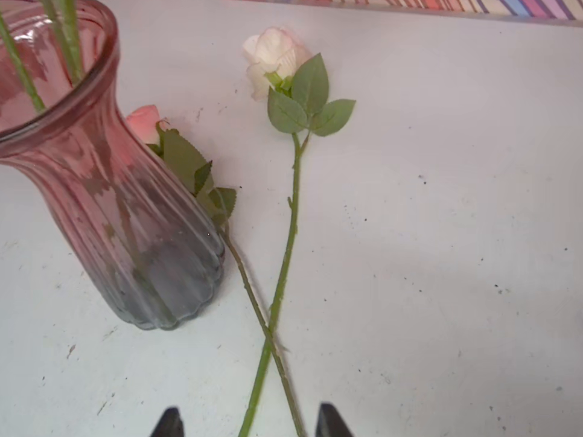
Input: Which side of the bright green stem at (17, 63) is the inner side, facing the thin stem at (271, 340), in the image, right or left?
Output: right
Input: If the bright green stem at (17, 63) were stacked directly on top of the thin stem at (271, 340), which way would the bright green stem at (17, 63) have to shift sideways in the image: right or left?
Output: right
Input: Pulling the pink vase at (142, 236) to centre it in the picture: is the trailing edge its right or left side?
Output: left
Input: Should someone behind the camera, looking the same way, grab the pink vase at (142, 236) with their right or left hand if they want to reach across their body?
Output: right
Input: In a Cartesian frame with y pointing up over the image, would subtracting the y of the thin stem at (271, 340) from the y of the bright green stem at (17, 63) give a negative or positive number?
Output: positive
